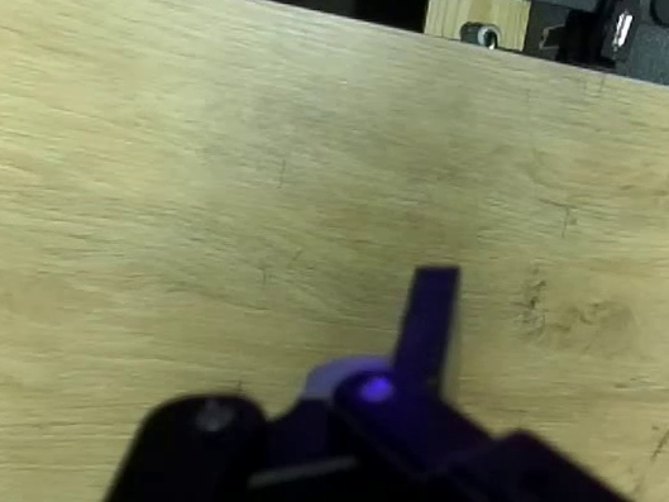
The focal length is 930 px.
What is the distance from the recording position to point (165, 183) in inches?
19.44

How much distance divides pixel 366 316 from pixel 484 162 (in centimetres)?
10.5

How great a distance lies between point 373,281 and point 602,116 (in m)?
0.153

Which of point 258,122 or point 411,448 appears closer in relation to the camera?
point 411,448

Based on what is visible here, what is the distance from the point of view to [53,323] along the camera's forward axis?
511 millimetres

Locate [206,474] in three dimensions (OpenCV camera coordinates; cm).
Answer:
(-1.3, 2.4, 10.4)

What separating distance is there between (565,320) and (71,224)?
264 millimetres

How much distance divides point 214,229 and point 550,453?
0.413 metres

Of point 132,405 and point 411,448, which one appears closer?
point 411,448

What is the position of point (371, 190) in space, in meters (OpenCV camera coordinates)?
(0.020, -0.032, 0.494)

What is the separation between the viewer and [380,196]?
495mm

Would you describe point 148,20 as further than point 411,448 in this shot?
Yes

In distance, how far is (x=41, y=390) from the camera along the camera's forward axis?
0.520 m

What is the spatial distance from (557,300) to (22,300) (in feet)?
0.911

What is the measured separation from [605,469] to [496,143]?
0.205 m

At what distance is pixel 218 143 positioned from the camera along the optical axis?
0.489m

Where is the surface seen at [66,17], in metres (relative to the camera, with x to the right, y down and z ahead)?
(-0.126, -0.113, 0.476)

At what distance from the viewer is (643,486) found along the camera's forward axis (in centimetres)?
53.4

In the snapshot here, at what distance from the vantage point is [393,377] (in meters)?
0.120

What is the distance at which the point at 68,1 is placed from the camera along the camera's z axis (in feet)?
1.556

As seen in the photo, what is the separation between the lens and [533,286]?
19.95 inches
